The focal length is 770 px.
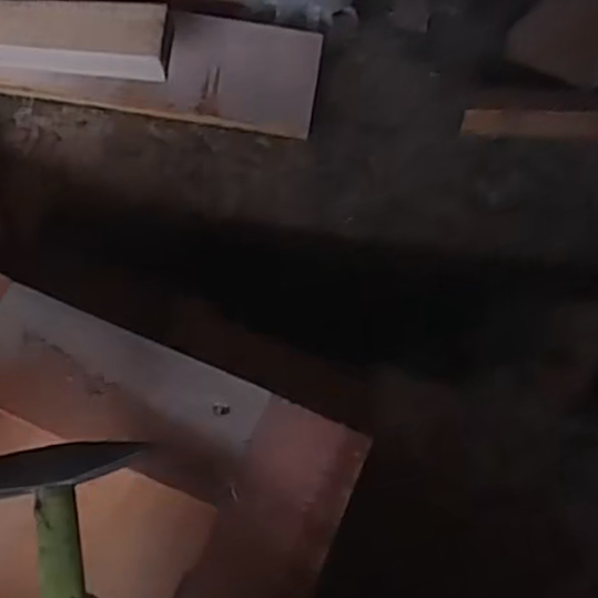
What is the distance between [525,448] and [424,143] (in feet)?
0.851

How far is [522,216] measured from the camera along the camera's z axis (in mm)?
611

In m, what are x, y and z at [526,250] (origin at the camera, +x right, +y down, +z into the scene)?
(0.177, -0.038, 0.599)

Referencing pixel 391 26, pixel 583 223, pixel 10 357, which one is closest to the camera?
pixel 10 357

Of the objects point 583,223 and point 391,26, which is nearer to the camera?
point 583,223

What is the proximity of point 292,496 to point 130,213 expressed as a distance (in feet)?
0.864

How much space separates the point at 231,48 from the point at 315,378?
0.292 m

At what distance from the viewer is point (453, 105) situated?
64.2cm

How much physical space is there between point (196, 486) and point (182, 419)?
0.042 m

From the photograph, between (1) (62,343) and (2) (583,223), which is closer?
(1) (62,343)

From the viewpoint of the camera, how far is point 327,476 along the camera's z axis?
18.24 inches

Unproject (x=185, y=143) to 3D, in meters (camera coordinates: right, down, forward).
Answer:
(-0.093, -0.128, 0.641)

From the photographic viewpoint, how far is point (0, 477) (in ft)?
1.251

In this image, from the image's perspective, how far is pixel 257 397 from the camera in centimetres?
48.2

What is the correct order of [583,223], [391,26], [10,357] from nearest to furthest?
1. [10,357]
2. [583,223]
3. [391,26]

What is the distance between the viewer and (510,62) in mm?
648

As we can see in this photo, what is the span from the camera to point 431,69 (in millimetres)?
657

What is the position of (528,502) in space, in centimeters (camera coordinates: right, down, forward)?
(16.2, 14.4, 53.9)

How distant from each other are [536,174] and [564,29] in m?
0.133

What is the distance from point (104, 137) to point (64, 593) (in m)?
0.390

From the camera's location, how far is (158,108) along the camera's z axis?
608mm

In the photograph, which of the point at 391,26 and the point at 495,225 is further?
the point at 391,26

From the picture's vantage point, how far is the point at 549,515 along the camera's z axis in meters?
0.537
